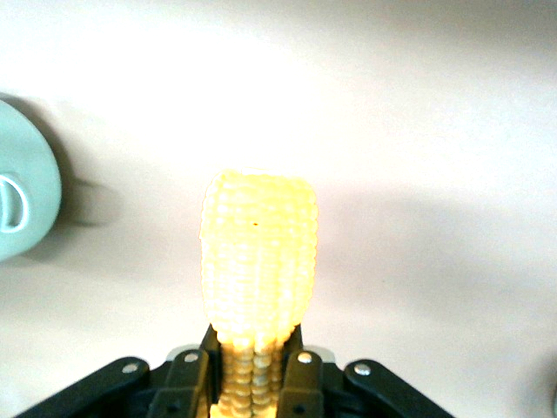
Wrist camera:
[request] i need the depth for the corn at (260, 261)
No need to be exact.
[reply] around 12cm
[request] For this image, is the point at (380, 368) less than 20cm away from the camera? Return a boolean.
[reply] true
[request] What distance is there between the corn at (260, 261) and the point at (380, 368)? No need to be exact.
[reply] around 5cm
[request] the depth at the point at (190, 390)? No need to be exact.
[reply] around 10cm
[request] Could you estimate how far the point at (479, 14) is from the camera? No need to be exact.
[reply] around 42cm
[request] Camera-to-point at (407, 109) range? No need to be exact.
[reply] around 45cm
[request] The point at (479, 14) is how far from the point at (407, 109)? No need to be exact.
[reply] around 14cm
